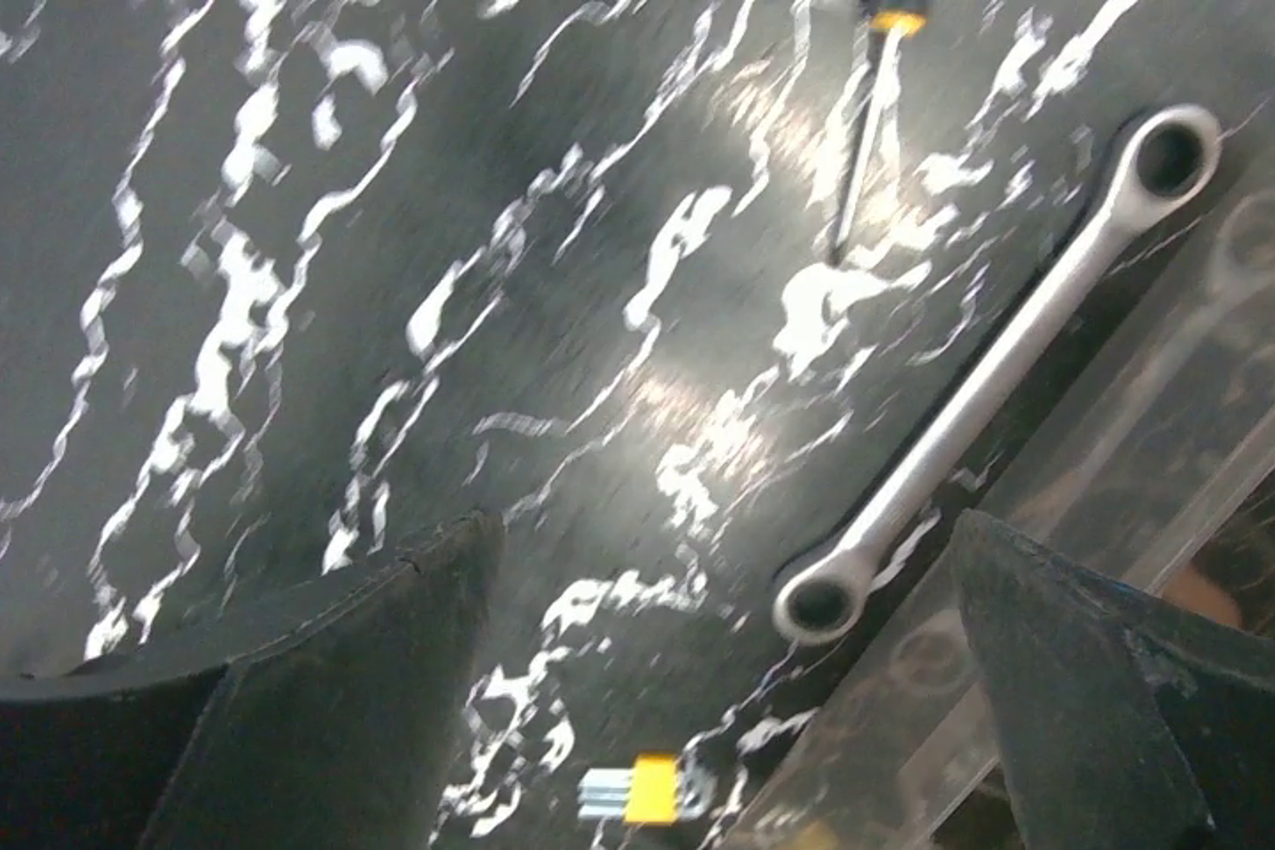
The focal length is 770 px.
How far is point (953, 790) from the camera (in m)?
0.37
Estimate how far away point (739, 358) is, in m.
0.27
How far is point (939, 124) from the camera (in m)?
0.24
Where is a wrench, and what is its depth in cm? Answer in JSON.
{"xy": [1164, 167], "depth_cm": 24.9}
